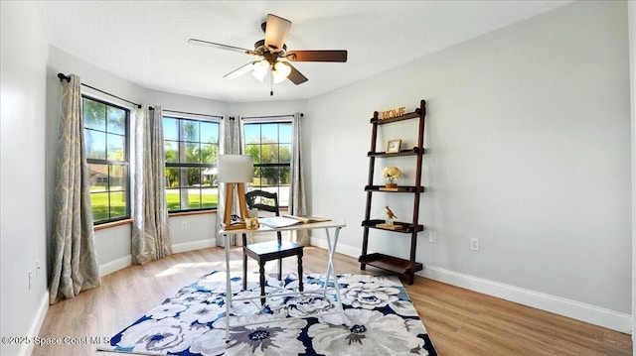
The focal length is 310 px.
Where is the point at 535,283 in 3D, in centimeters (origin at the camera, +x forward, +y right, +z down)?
(264, 187, 91)

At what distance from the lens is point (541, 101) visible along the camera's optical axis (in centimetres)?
260

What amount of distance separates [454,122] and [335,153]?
189 centimetres

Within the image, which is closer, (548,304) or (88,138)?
(548,304)

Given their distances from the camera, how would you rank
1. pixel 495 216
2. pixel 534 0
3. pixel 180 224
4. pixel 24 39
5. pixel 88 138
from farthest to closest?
pixel 180 224 → pixel 88 138 → pixel 495 216 → pixel 534 0 → pixel 24 39

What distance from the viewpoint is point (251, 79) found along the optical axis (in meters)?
4.08

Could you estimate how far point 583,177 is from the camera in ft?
7.81

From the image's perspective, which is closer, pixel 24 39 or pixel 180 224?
pixel 24 39

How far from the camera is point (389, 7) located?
2.45 meters

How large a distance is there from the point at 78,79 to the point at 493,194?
4.26 m

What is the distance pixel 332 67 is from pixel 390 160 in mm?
1348

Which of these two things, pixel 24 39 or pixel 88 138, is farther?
pixel 88 138

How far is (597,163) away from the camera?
2.32 metres

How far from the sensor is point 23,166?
204 cm

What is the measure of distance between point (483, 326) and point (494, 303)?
497 mm

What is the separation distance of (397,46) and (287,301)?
275 cm

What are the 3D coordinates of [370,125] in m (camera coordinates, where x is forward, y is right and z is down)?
(4.12, 0.70, -0.71)

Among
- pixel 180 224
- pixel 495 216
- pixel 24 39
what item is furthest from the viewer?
pixel 180 224

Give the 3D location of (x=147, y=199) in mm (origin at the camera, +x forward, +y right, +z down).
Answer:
(4230, -2348, 301)

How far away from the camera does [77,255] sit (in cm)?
304

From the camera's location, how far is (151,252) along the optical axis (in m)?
4.23

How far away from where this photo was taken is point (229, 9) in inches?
95.1

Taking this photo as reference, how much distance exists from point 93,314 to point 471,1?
399cm
